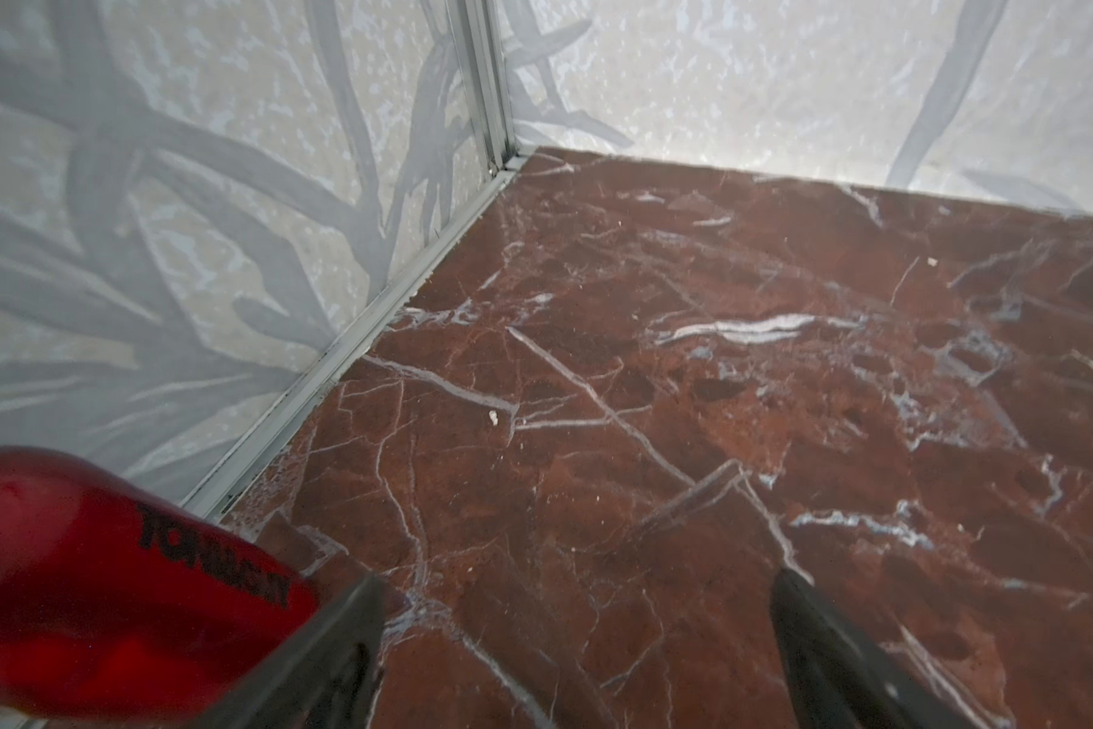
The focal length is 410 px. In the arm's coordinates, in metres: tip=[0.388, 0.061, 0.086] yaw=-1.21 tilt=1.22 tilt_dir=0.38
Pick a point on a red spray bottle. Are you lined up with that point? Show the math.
Red spray bottle: pixel (143, 605)
Spot straight below the gripper: (587, 659)
Error right in the picture ≈ -0.111 m
Error up in the picture ≈ 0.000 m
Picture right, in the arm's axes = (cos(yaw), sin(yaw)) = (cos(-1.21), sin(-1.21)) = (0.353, -0.936)
Picture up, in the arm's axes = (-sin(yaw), cos(yaw)) = (0.936, 0.353)
Move = error right * picture right + error up * picture up = -0.111 * (0.353, -0.936) + 0.000 * (0.936, 0.353) = (-0.039, 0.104) m
Target = tip + move = (0.388, 0.061) + (-0.039, 0.104) = (0.349, 0.165) m
Length of the move = sqrt((-0.039)^2 + 0.104^2) = 0.111 m
Lined up (within 0.02 m)? 0.111 >= 0.02, so no
